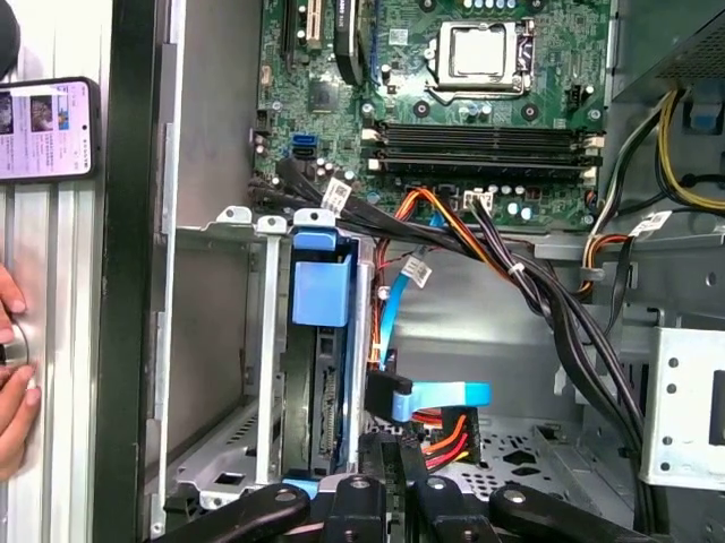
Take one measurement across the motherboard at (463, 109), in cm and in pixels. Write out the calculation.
Actual size ≈ 24.1 cm
Endpoints: (259, 100), (604, 116)
Apparent size = √((604 − 259)² + (116 − 100)²) = 345 px
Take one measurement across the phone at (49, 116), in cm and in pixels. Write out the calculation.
Actual size ≈ 7.8 cm
Endpoints: (49, 79), (49, 180)
Apparent size = 180 − 79 = 101 px
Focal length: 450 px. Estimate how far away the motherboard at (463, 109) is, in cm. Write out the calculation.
Depth = focal length × actual size ÷ apparent size = 450 × 24.1 ÷ 345 = 31.4 cm
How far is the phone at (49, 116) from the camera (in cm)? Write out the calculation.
Depth = focal length × actual size ÷ apparent size = 450 × 7.8 ÷ 101 = 34.8 cm
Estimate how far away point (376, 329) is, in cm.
26.3
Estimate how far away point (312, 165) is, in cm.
32.3
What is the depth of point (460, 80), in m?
0.31
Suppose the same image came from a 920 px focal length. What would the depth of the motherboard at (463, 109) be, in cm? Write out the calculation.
Depth = focal length × actual size ÷ apparent size = 920 × 24.1 ÷ 345 = 64.3 cm
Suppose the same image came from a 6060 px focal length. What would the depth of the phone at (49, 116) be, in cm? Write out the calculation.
Depth = focal length × actual size ÷ apparent size = 6060 × 7.8 ÷ 101 = 468.0 cm
